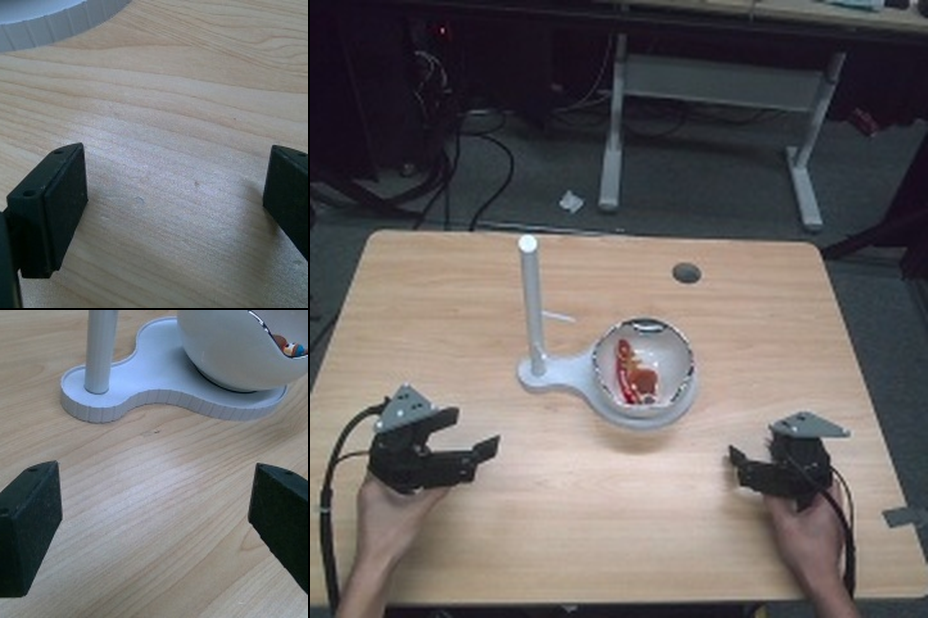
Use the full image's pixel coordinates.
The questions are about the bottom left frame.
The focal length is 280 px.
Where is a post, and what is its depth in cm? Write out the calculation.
Location: (98, 349)
Endpoints: (86, 350), (112, 352)
Apparent size = √((112 − 86)² + (352 − 350)²) = 26 px
Physical size ≈ 1.9 cm
Distance from the camera = focal length × physical size / apparent size = 280 × 1.9 / 26 = 20.5 cm
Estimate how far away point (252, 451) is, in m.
0.238
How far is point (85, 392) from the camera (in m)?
0.224
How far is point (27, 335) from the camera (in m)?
0.283
